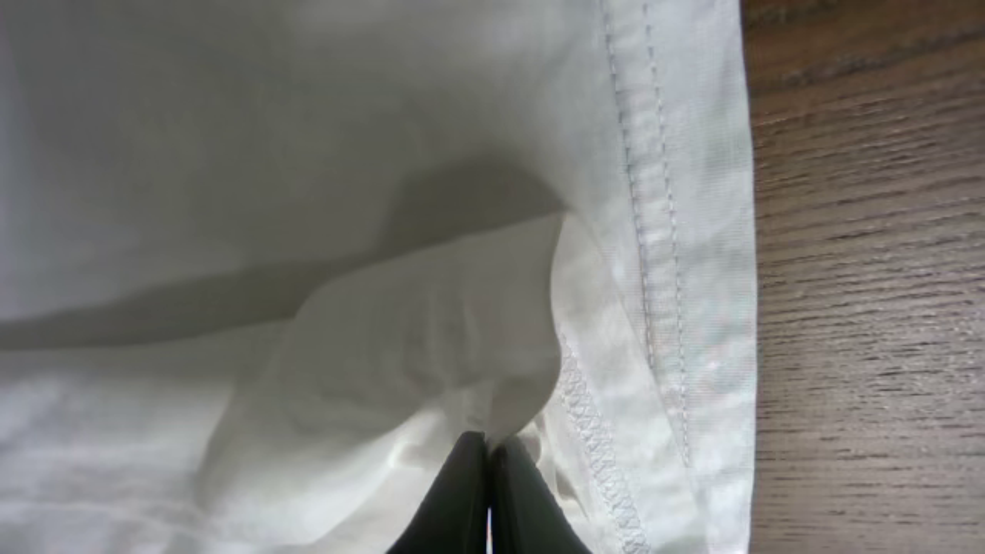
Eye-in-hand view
<question>Relative move from jaws to the cloth at (x=254, y=143)?</question>
<answer>2.0 inches left, 2.1 inches up and 1.4 inches forward to reach the cloth at (x=254, y=143).</answer>
